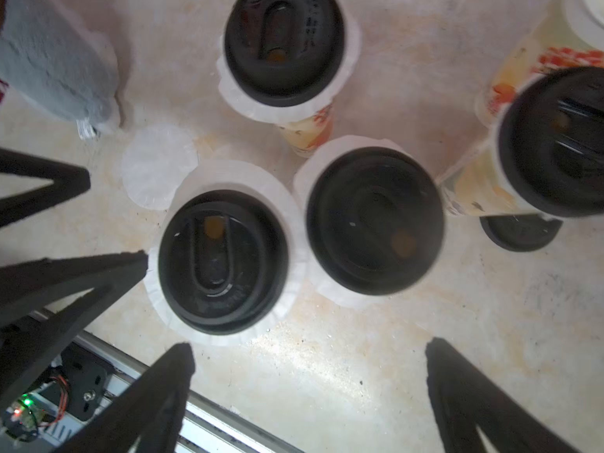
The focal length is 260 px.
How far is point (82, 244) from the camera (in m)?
0.382
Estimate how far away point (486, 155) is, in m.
0.197
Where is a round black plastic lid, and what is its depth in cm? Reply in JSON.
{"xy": [224, 247], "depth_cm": 16.8}
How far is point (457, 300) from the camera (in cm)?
32.3
